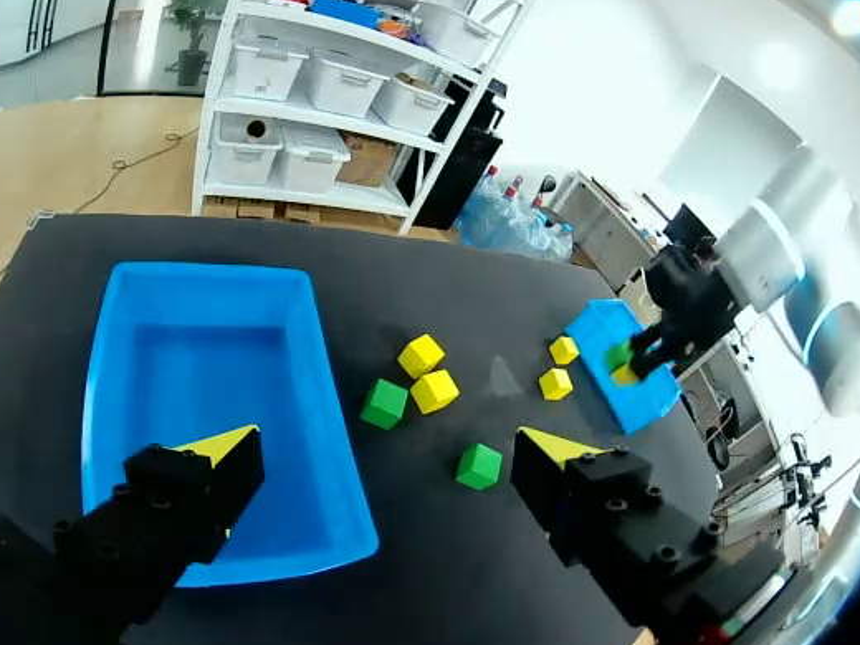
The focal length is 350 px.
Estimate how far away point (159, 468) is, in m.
0.06
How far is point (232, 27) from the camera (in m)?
0.86
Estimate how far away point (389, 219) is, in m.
1.94
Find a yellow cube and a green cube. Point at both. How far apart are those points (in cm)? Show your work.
Yellow cube: pixel (434, 389), depth ≈ 31.8 cm
Green cube: pixel (478, 467), depth ≈ 27.6 cm
Offset in the image plane ≈ 7.4 cm
Depth offset = 31.8 - 27.6 = 4.2 cm
Total distance = sqrt(offset in the image plane^2 + depth offset^2) = sqrt(7.4^2 + 4.2^2) = 8.5 cm
